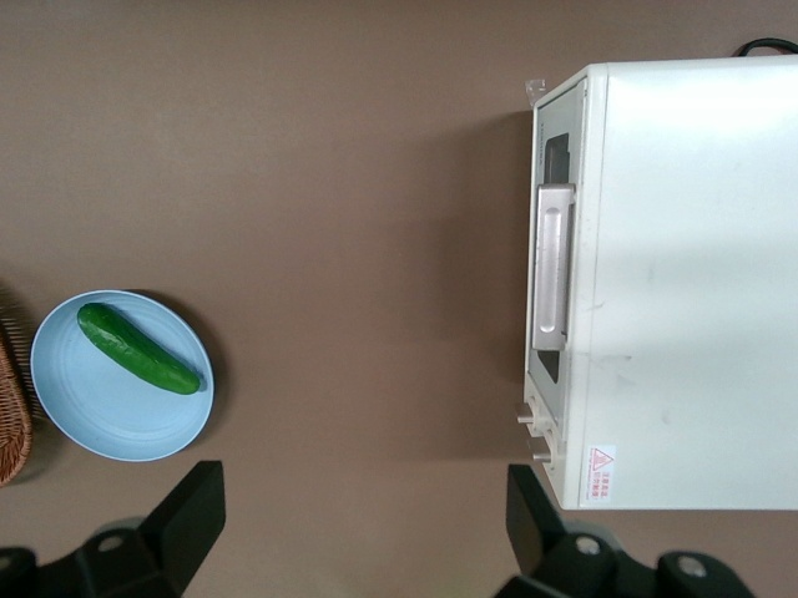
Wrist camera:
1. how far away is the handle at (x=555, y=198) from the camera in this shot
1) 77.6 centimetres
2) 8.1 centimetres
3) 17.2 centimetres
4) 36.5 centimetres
4
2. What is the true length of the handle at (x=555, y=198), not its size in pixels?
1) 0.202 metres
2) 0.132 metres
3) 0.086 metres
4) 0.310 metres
2
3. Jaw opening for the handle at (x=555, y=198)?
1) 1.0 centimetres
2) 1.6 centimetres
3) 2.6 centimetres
3
